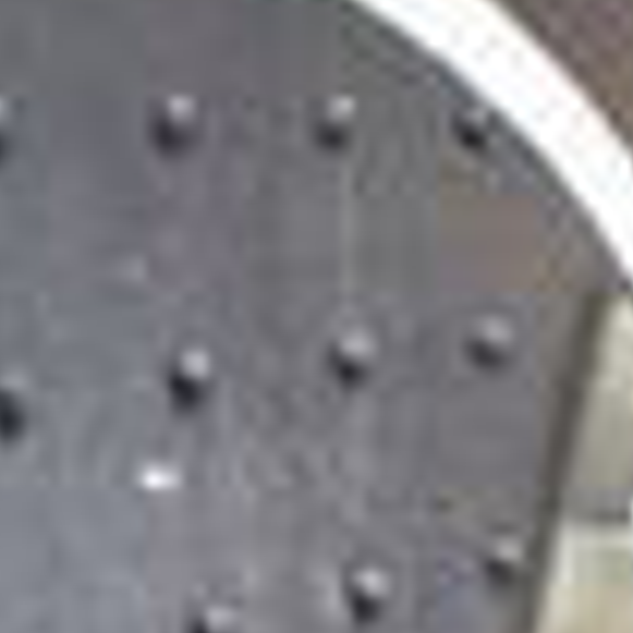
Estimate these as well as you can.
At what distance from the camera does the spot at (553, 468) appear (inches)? Somewhere near 7.9 in.
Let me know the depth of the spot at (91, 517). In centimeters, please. Estimated at 15.8 cm.
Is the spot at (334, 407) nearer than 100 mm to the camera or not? no
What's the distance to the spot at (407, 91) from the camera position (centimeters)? About 18.9 cm from the camera.
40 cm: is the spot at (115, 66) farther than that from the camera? no
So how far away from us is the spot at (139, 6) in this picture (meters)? It's roughly 0.166 m from the lens.
